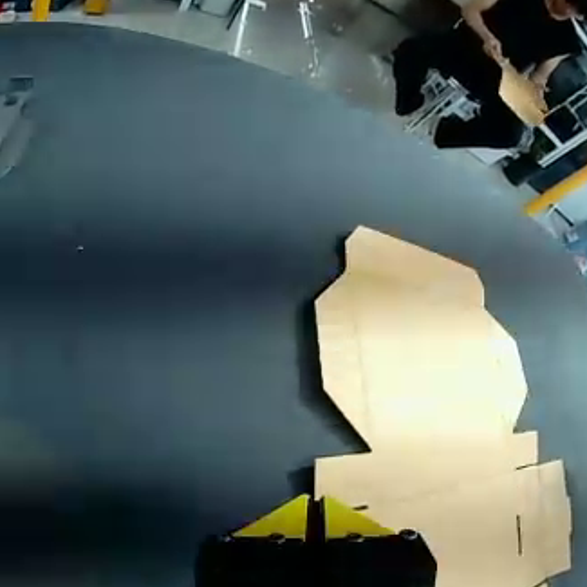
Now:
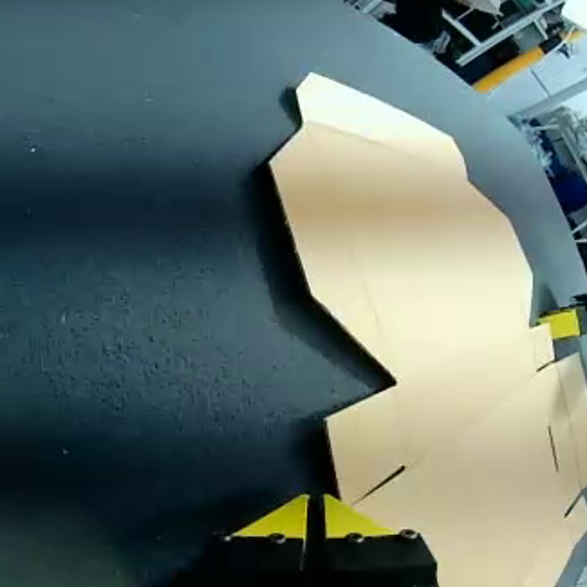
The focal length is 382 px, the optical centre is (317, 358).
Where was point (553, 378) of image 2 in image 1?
[532, 477]
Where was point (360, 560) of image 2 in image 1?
on the gripper
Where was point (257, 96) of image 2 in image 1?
[317, 243]
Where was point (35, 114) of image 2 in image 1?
[173, 242]
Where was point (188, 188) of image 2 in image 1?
[262, 311]
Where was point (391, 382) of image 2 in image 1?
[366, 449]
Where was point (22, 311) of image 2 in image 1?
[161, 364]
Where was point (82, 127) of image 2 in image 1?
[202, 258]
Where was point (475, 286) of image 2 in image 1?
[462, 395]
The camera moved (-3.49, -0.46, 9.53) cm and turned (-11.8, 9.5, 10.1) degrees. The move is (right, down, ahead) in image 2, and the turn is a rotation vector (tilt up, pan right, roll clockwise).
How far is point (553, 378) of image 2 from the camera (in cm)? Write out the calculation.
Match in image 1: (532, 477)
Lens distortion: too large to triangulate
Estimated depth ≈ 30.5 cm
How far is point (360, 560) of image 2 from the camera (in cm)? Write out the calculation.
Match in image 1: it moves with the camera, so can't triangulate
Estimated depth ≈ 7.3 cm
